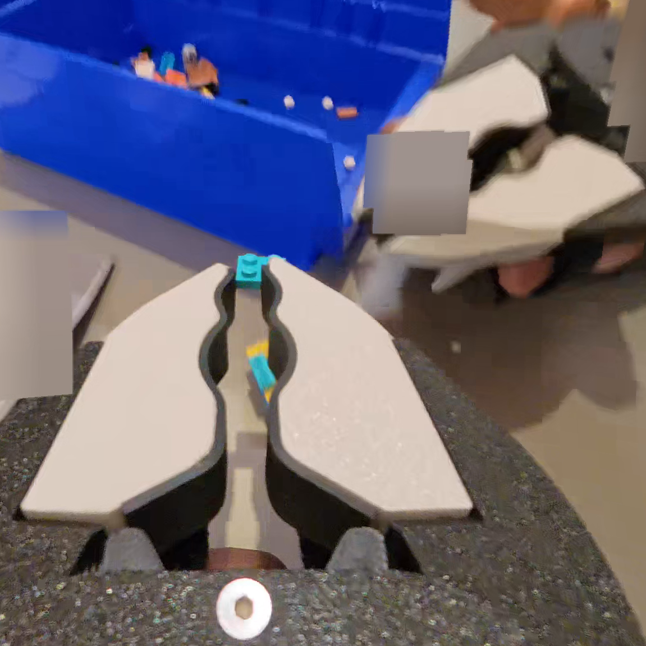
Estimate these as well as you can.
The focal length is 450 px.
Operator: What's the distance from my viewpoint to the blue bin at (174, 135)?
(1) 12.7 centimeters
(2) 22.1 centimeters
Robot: 2
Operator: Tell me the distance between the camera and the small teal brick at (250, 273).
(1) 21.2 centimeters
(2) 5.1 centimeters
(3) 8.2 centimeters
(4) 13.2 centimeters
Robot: 4
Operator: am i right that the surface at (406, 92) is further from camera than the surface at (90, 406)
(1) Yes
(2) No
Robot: 1
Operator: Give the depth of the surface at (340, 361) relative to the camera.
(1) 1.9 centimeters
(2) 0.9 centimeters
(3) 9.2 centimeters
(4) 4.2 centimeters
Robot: 3
